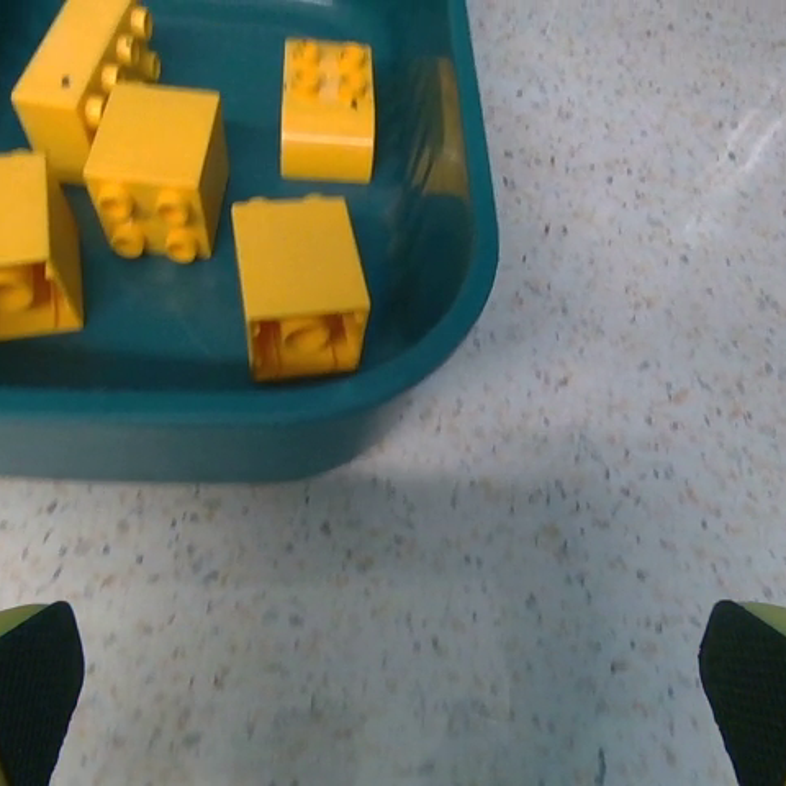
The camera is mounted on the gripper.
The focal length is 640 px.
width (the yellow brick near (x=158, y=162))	0.044 metres.
